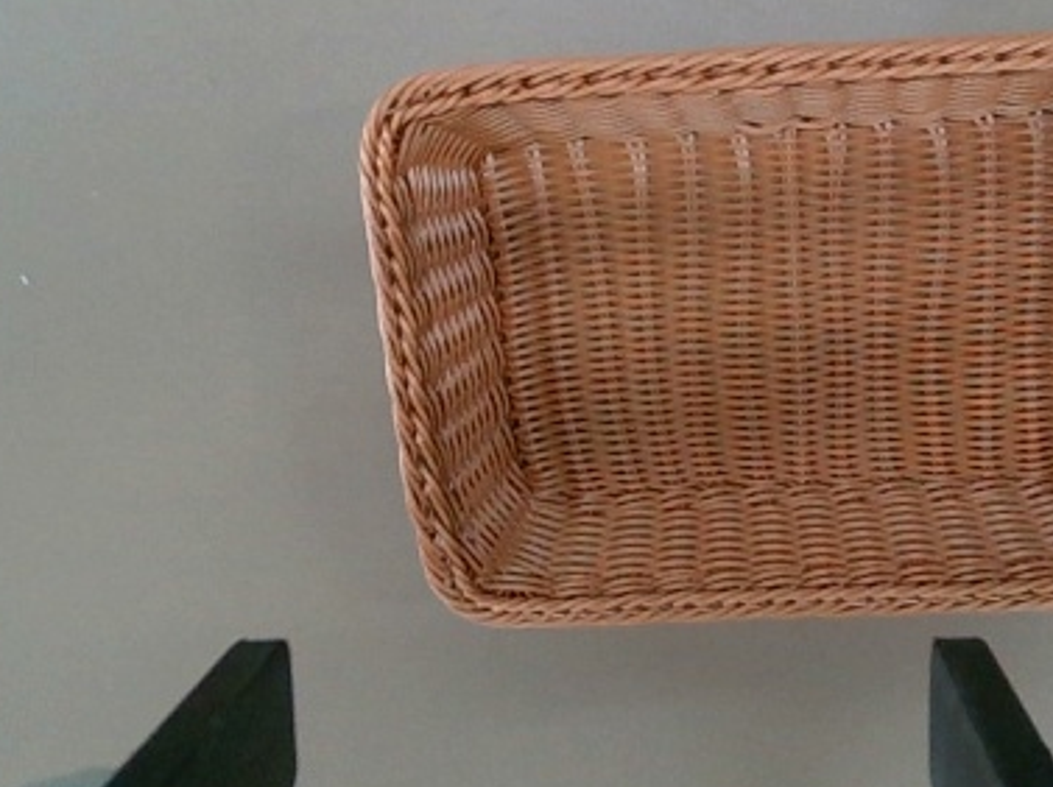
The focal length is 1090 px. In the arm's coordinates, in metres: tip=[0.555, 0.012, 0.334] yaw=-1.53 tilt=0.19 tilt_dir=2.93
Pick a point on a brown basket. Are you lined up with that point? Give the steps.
Brown basket: at (769, 327)
Going straight down, the gripper lands at: (692, 198)
Offset right in the picture ≈ 0.034 m
Offset up in the picture ≈ -0.059 m
Picture right, in the arm's axes = (cos(yaw), sin(yaw)) = (cos(-1.53), sin(-1.53)) = (0.041, -0.999)
Picture up, in the arm's axes = (-sin(yaw), cos(yaw)) = (0.999, 0.041)
Move = offset right × picture right + offset up × picture up = 0.034 × (0.041, -0.999) + (-0.059) × (0.999, 0.041) = (-0.058, -0.036) m
Target = tip + move = (0.555, 0.012) + (-0.058, -0.036) = (0.497, -0.024) m
Length of the move = √((-0.058)² + (-0.036)²) = 0.068 m
Lined up (within 0.02 m)? 0.068 ≥ 0.02, so no
